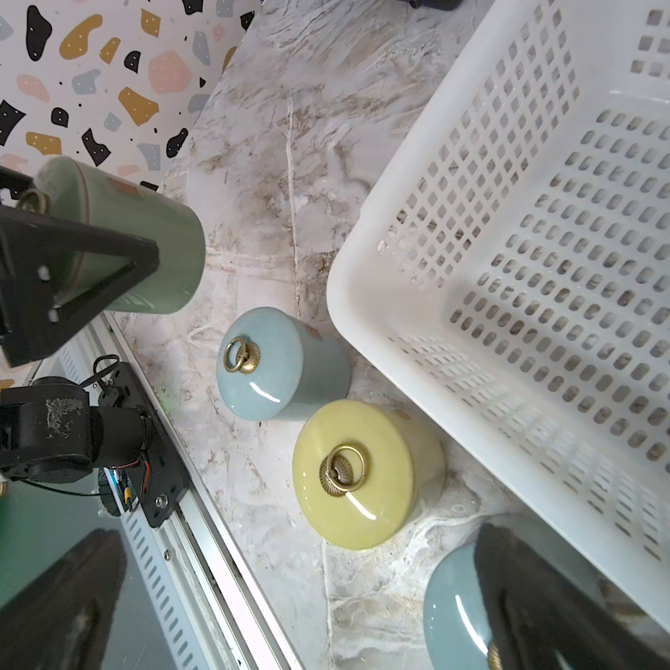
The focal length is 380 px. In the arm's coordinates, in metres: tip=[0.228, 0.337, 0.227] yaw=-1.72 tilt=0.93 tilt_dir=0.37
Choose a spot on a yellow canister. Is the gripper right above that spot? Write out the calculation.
Yellow canister: at (371, 468)
Where the gripper would land: (468, 492)
Gap right in the image ≈ -0.031 m
Gap up in the image ≈ 0.016 m
Image right, in the arm's axes = (cos(yaw), sin(yaw)) = (cos(-1.72), sin(-1.72)) = (-0.149, -0.989)
Image up, in the arm's axes = (-sin(yaw), cos(yaw)) = (0.989, -0.149)
Move = gap right · image right + gap up · image up = -0.031 · (-0.149, -0.989) + 0.016 · (0.989, -0.149) = (0.020, 0.028) m
Goal = tip + move = (0.228, 0.337) + (0.020, 0.028) = (0.248, 0.365) m
Length of the move = √(0.020² + 0.028²) = 0.034 m
Lined up (within 0.02 m)? 0.034 ≥ 0.02, so no
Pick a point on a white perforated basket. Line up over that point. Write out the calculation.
White perforated basket: at (586, 280)
Where the gripper would land: (468, 492)
Gap right in the image ≈ 0.087 m
Gap up in the image ≈ 0.124 m
Image right, in the arm's axes = (cos(yaw), sin(yaw)) = (cos(-1.72), sin(-1.72)) = (-0.149, -0.989)
Image up, in the arm's axes = (-sin(yaw), cos(yaw)) = (0.989, -0.149)
Move = gap right · image right + gap up · image up = 0.087 · (-0.149, -0.989) + 0.124 · (0.989, -0.149) = (0.110, -0.105) m
Goal = tip + move = (0.228, 0.337) + (0.110, -0.105) = (0.338, 0.232) m
Length of the move = √(0.110² + (-0.105)²) = 0.152 m
Lined up before the move (within 0.02 m)? 0.152 ≥ 0.02, so no
